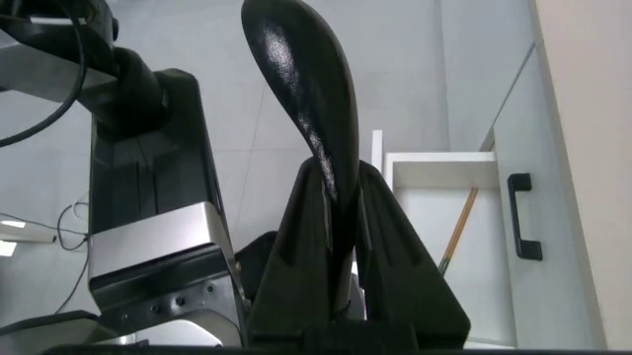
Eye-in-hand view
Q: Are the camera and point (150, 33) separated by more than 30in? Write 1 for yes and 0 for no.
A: 1
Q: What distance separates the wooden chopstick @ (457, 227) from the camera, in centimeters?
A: 63cm.
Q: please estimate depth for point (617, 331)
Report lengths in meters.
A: 0.22m.
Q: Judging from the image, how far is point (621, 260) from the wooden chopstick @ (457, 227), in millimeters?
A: 410mm.
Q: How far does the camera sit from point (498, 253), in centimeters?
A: 60cm.
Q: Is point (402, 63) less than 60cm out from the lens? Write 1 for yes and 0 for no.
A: 0
